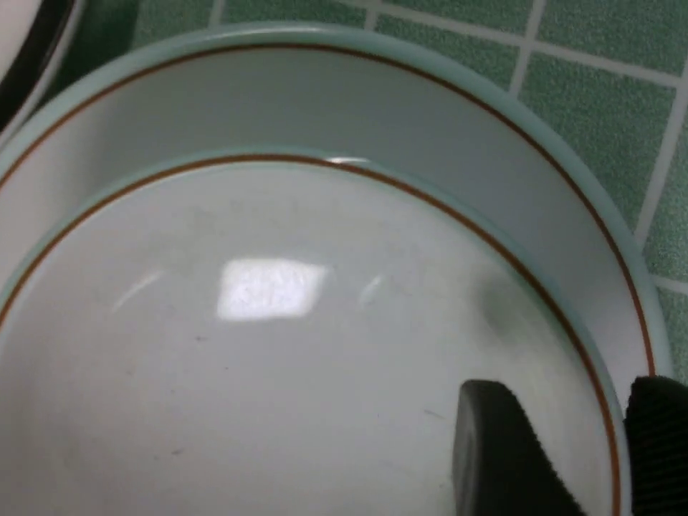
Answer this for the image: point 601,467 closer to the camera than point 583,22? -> Yes.
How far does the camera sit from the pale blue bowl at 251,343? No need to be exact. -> 159 mm.
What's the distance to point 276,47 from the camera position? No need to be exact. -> 144 mm.
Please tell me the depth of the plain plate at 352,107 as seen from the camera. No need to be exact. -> 148 mm.
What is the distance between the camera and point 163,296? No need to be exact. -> 162 mm.
